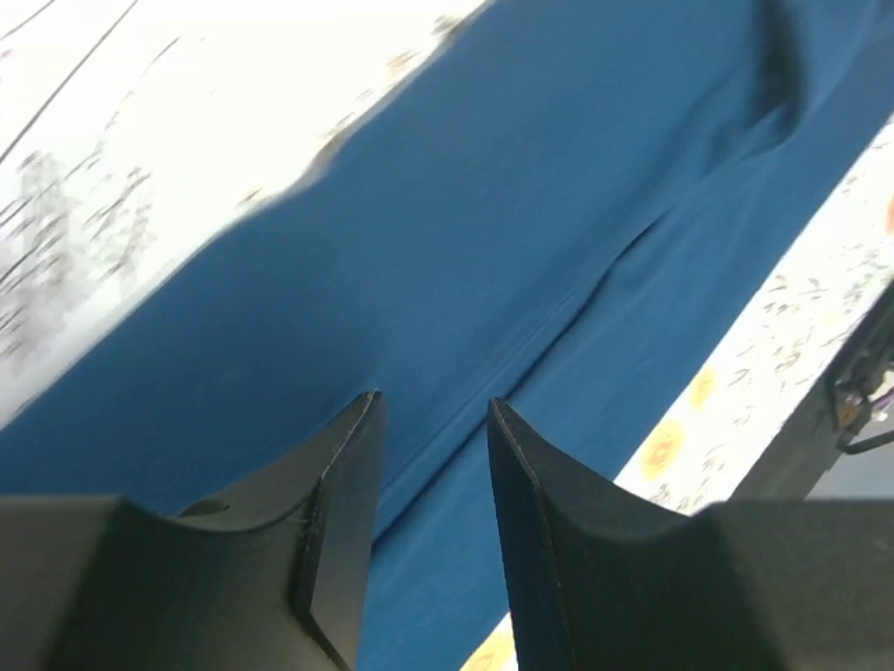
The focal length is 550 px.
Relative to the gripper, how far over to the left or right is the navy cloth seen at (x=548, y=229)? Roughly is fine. 42 mm to the right
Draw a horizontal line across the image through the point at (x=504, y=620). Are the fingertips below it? no
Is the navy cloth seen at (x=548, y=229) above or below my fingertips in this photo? above
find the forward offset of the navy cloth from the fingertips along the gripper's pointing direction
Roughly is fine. approximately 77 mm
